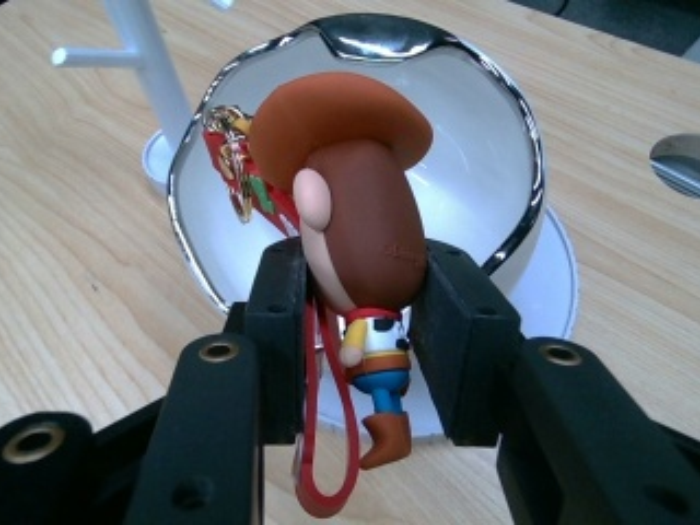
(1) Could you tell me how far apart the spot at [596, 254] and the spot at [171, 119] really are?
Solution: 0.232m
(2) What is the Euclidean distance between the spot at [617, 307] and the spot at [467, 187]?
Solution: 0.099m
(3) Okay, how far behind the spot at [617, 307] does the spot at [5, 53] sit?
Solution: 0.146m
